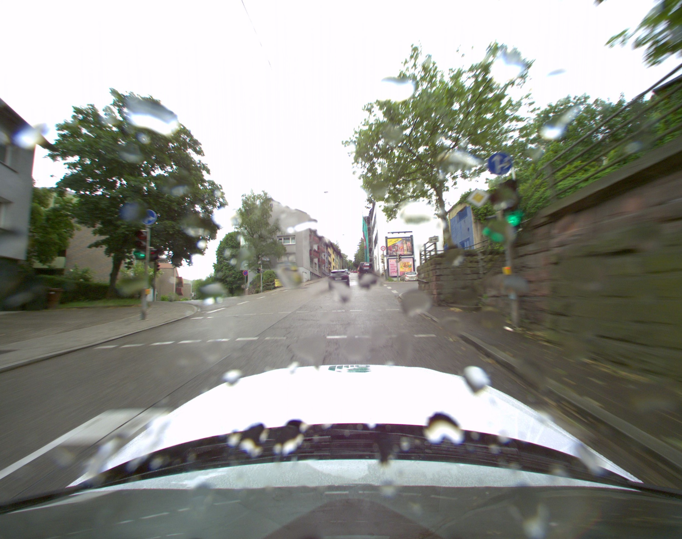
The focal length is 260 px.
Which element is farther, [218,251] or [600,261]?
[218,251]

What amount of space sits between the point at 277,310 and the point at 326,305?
7.06ft

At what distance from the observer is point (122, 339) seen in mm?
7000

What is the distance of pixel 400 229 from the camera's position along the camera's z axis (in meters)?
38.7

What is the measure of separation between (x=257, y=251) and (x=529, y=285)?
35916 millimetres

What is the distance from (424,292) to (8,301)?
18017 millimetres

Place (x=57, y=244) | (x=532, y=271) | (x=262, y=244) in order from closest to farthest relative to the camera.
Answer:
(x=532, y=271) → (x=57, y=244) → (x=262, y=244)

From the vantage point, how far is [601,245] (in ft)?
12.3

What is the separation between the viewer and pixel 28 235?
12.0 meters

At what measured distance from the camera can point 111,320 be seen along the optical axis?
971cm

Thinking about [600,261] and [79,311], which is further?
[79,311]

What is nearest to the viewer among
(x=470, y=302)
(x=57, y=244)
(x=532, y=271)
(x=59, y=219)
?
(x=532, y=271)

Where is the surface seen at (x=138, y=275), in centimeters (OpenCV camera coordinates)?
(-2735, 99, 3362)

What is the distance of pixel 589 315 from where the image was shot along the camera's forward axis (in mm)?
3867

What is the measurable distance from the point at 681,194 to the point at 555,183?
2314 mm

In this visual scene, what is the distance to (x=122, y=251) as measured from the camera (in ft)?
52.5

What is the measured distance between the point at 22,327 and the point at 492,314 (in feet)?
47.4

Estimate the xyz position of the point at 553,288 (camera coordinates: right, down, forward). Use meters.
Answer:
(3.79, 0.37, 4.67)

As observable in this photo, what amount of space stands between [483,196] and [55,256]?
32.2 m

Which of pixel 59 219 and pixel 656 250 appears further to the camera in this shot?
pixel 59 219

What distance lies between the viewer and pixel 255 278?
121 feet

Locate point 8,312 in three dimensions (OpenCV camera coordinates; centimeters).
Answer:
(-1440, 186, 1090)

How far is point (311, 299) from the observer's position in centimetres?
1439
